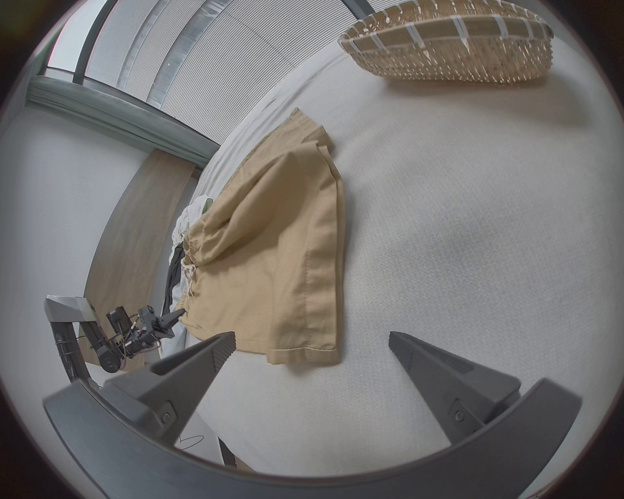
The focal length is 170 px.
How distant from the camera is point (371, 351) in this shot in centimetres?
9.3

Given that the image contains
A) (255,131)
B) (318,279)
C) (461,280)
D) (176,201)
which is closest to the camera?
(461,280)

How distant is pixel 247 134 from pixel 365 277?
0.624 metres

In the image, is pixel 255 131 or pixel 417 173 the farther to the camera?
pixel 255 131

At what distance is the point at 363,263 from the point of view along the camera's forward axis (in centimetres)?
11.5

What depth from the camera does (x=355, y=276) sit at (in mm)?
117

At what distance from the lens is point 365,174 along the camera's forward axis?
133 mm

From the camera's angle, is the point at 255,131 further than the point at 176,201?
No

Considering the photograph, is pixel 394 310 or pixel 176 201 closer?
pixel 394 310

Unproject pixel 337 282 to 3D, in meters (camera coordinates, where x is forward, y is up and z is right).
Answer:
(0.118, -0.023, 0.018)

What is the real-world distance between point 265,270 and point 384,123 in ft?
0.645

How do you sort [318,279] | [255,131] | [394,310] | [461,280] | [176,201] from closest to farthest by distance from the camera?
[461,280]
[394,310]
[318,279]
[255,131]
[176,201]

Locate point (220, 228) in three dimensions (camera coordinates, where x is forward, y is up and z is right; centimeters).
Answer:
(23.4, 3.3, -13.7)

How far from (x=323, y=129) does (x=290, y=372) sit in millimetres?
246

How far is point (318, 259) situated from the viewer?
11.7 centimetres

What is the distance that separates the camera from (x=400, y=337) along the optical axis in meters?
0.074

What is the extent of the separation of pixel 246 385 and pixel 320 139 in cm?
29.6

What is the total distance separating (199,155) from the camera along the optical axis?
1082 mm

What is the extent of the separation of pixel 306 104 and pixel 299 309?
0.374 metres

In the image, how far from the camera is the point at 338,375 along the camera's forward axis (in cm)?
10.1

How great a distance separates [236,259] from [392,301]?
0.209 metres

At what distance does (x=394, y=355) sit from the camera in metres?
0.083

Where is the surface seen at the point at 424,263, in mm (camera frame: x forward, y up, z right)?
(87, -8, 67)
